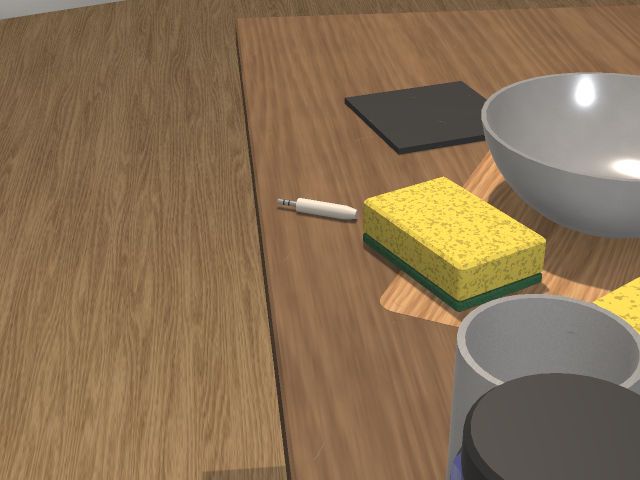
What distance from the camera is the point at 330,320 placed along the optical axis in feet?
1.917

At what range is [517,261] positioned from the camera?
597mm

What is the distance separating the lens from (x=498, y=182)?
728 millimetres

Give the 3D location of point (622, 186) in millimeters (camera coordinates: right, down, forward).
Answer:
(164, -29, 596)

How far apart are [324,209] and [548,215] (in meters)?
0.136

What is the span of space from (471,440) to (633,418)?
5.0 cm

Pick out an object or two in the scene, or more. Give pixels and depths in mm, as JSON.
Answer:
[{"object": "tile", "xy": [423, 116], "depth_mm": 814}]

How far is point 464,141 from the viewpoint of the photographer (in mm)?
781

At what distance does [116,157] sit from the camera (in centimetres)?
245.0

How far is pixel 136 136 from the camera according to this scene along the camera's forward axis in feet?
8.367

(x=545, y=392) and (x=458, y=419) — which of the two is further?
(x=458, y=419)

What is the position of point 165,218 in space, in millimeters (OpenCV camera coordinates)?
(-310, -43, 2198)

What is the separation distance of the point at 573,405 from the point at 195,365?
1467 millimetres

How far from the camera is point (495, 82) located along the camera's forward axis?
0.888 meters

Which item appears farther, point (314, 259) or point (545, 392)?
point (314, 259)

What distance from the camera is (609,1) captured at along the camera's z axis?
346.5 centimetres

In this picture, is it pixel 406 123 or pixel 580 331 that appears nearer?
pixel 580 331

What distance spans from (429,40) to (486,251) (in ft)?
1.407
